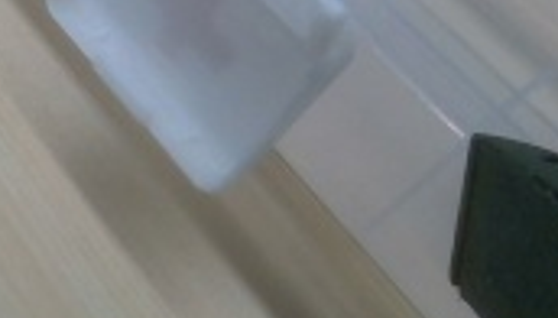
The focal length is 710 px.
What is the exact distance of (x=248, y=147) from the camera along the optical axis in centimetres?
15.2

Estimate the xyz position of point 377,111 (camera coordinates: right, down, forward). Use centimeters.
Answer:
(3.0, -1.5, 23.7)

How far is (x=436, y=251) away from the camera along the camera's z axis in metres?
0.22

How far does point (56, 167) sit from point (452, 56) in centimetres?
13.6

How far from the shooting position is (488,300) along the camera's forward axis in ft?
0.33

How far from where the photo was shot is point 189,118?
161mm

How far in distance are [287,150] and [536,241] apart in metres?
0.14

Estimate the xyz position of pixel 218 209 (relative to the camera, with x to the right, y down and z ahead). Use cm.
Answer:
(-1.9, 1.5, 21.7)

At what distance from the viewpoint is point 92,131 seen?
218 millimetres

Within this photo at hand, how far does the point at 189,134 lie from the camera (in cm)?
16.1

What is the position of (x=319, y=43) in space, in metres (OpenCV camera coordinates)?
(0.007, -0.022, 0.135)

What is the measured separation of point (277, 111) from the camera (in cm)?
14.7

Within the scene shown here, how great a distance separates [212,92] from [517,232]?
0.260 feet

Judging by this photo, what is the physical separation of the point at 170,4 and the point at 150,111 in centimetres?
2.6

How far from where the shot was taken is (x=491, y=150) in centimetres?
9.9

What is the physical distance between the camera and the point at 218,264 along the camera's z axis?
212 millimetres
